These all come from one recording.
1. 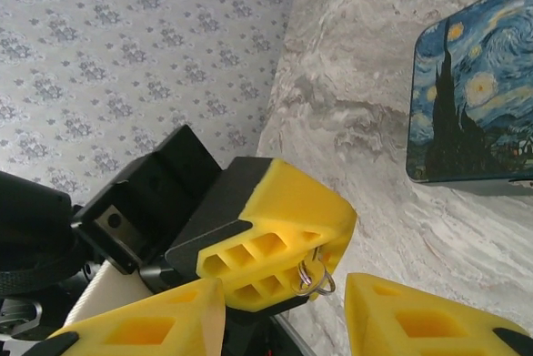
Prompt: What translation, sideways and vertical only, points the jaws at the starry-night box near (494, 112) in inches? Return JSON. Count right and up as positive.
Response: {"right_in": 5.2, "up_in": 0.1}

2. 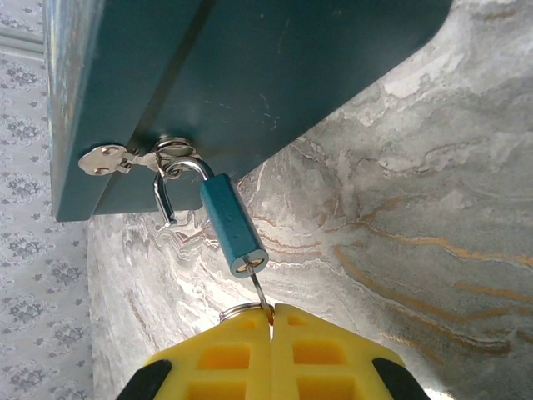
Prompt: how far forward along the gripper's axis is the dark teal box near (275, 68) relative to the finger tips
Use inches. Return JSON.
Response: {"answer_in": 0.8}

